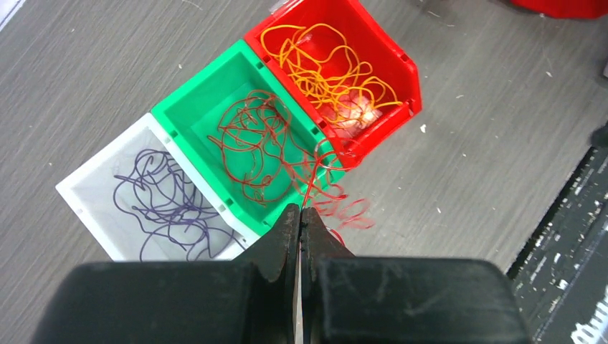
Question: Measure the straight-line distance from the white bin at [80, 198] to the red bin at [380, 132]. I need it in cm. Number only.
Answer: 32.4

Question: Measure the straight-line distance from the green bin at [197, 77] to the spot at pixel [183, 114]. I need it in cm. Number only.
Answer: 5.1

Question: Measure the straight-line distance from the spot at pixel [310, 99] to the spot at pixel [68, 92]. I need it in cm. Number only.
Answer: 30.9

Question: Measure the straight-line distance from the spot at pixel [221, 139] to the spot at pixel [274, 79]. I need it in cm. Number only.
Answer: 11.2

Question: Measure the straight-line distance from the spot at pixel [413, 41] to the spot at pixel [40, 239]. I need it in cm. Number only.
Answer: 53.5

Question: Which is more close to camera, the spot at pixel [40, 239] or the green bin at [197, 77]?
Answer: green bin at [197, 77]

